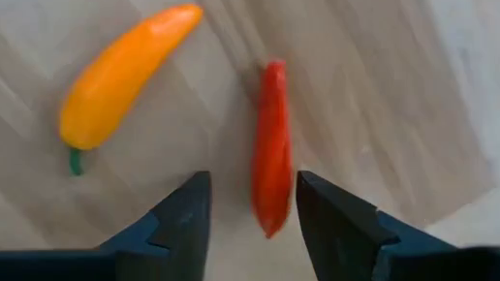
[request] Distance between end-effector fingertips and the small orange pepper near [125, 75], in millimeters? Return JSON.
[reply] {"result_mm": 57}
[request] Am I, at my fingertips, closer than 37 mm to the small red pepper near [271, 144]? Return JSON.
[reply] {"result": true}
